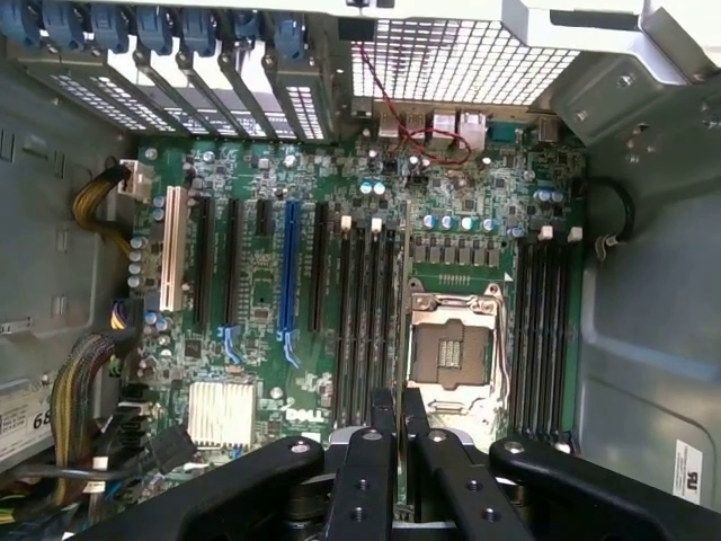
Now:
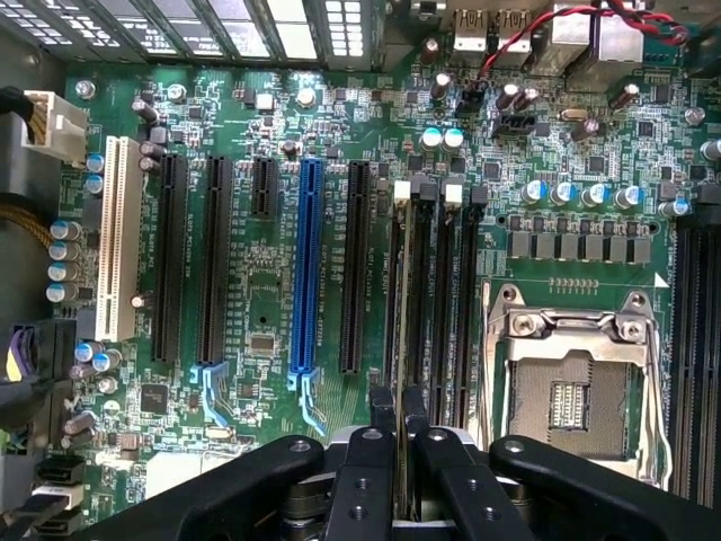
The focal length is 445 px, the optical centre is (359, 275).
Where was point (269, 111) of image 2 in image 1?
[267, 169]
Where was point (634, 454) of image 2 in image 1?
[489, 383]
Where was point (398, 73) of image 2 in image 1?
[347, 146]
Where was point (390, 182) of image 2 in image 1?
[341, 214]
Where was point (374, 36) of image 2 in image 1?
[330, 126]
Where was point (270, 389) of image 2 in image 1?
[266, 342]
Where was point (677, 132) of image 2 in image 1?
[519, 185]
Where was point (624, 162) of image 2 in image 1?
[486, 203]
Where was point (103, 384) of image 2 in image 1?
[161, 339]
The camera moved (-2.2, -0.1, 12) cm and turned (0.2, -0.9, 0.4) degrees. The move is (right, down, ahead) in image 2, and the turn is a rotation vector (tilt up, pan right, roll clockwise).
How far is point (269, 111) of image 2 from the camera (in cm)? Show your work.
In image 1: (267, 169)
Lens distortion: small
With the camera's turn undone = (267, 169) rotated by (-0.2, 0.9, -0.4) degrees = (274, 172)
Disparity in y = 172 - 111 = 61 px
Pixels from centre = 172 - 275 = -103 px
Depth = (focal length · move down - pixels from centre · move ahead) / disparity = (445 · (-0.1) - (-103) · 12) / 61 = (-44.5 - (-1236)) / 61 = 1191.5 / 61 = 19.5 cm
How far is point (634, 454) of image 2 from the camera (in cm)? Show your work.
In image 1: (489, 383)
Lens distortion: small
With the camera's turn undone = (489, 383) rotated by (-0.2, 0.9, -0.4) degrees = (497, 384)
Disparity in x = 497 - 634 = -137 px
Pixels from centre = 497 - 359 = 138 px
Depth = (focal length · move right - pixels from centre · move ahead) / disparity = (445 · (-2.2) - 138 · 12) / (-137) = (-979 - 1656) / (-137) = -2635 / (-137) = 19.2 cm
